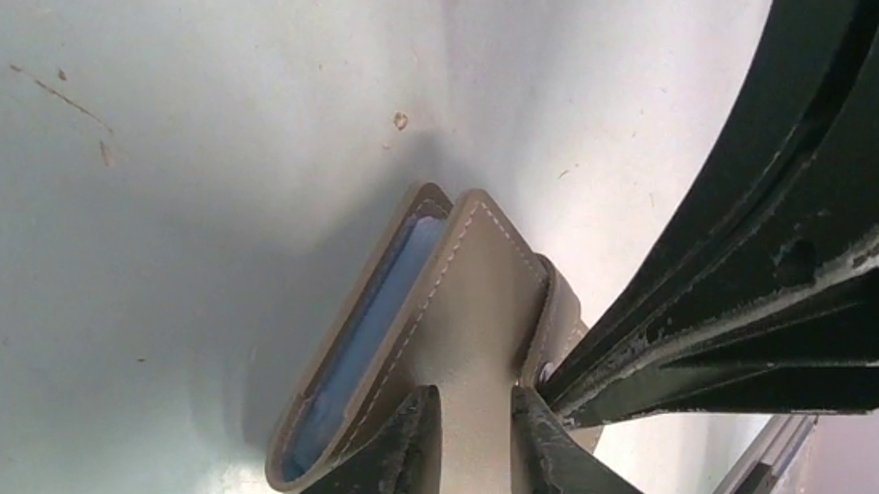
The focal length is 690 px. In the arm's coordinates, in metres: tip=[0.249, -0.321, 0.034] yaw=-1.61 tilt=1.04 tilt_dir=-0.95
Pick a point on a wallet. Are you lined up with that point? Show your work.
Wallet: at (459, 316)
Going straight down, the gripper lands at: (378, 370)
Error right in the picture: about 0.005 m
Error up in the picture: about 0.016 m
Picture right, in the arm's axes = (cos(yaw), sin(yaw)) = (cos(-1.61), sin(-1.61)) = (-0.039, -0.999)
Picture up, in the arm's axes = (-sin(yaw), cos(yaw)) = (0.999, -0.039)
Move = error right * picture right + error up * picture up = 0.005 * (-0.039, -0.999) + 0.016 * (0.999, -0.039) = (0.016, -0.006) m
Target = tip + move = (0.249, -0.321) + (0.016, -0.006) = (0.265, -0.327) m
Distance to move = sqrt(0.016^2 + (-0.006)^2) = 0.017 m
Lined up (within 0.02 m)? 0.017 < 0.02, so yes
